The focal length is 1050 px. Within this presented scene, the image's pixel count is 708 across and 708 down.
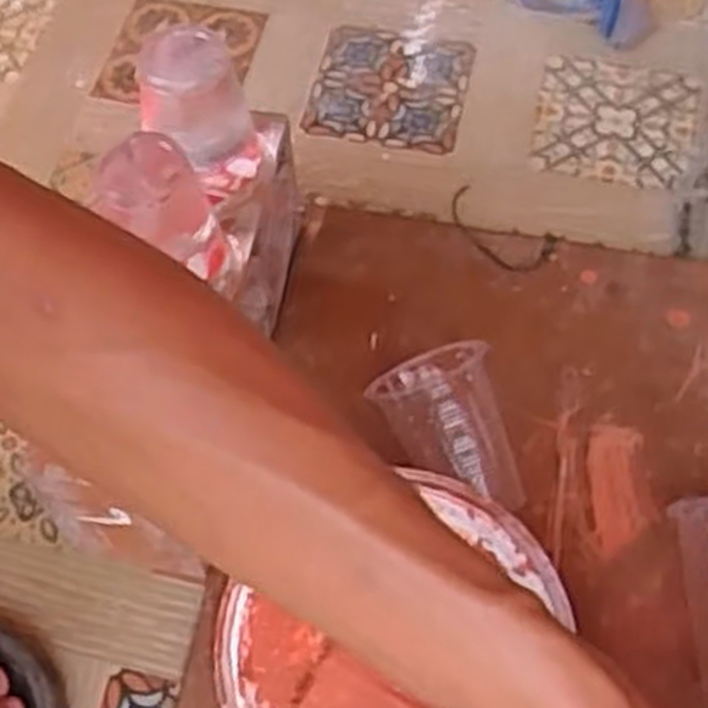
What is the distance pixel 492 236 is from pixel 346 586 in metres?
0.407

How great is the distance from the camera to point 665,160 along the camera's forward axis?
73.7cm

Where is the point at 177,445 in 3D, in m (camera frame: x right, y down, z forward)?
(-0.053, 0.027, 0.311)

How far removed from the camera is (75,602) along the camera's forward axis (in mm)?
587

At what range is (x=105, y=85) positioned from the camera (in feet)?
2.540

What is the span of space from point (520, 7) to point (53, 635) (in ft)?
1.837

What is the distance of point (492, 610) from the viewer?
324 mm

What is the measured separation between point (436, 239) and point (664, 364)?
6.34 inches

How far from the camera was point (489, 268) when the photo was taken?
26.77 inches

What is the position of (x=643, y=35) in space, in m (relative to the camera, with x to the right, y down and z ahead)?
(0.213, -0.237, 0.781)

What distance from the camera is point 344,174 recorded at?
2.384ft

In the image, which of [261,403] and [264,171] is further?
[264,171]

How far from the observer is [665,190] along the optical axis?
72.1 cm

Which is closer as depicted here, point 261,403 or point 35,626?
point 261,403

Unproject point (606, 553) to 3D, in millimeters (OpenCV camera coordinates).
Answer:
(137, 108, 594)

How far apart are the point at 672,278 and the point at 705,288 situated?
0.020 meters

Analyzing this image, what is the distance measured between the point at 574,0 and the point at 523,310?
0.280 m

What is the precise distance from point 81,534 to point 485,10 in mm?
502

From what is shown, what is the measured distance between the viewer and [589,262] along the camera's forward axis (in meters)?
0.679

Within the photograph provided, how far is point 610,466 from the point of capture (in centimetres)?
61.4
